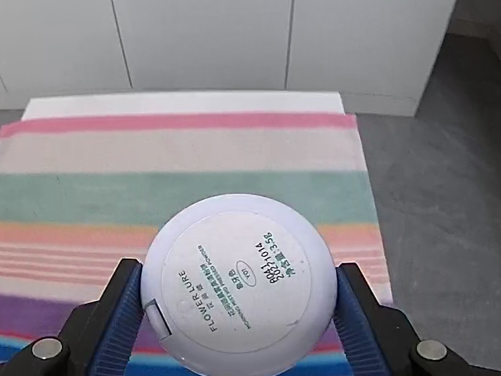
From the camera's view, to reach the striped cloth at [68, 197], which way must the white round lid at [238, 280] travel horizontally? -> left
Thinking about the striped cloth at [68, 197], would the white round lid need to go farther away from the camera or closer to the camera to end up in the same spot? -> farther
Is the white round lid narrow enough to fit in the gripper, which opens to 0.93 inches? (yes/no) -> no
